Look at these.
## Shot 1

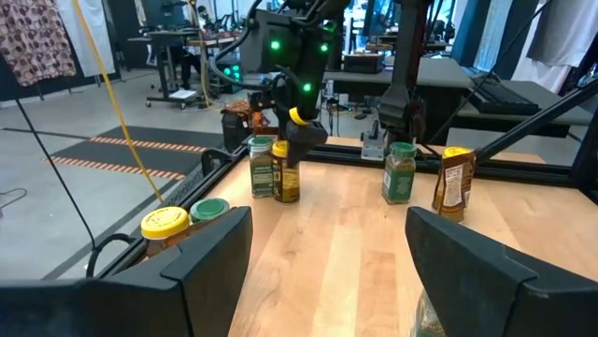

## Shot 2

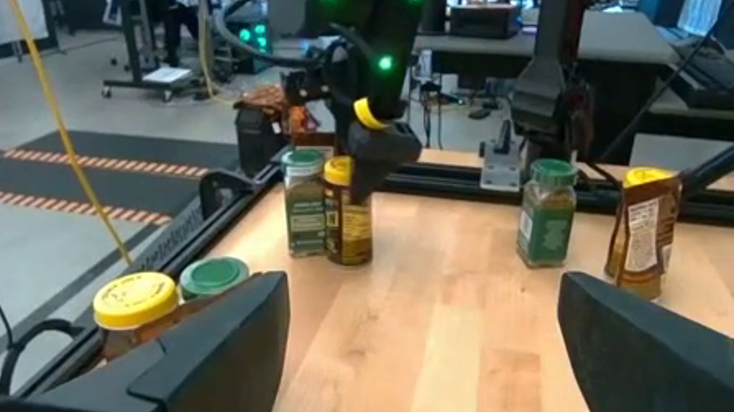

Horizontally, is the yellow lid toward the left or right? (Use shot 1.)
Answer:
left
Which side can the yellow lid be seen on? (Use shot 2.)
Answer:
left
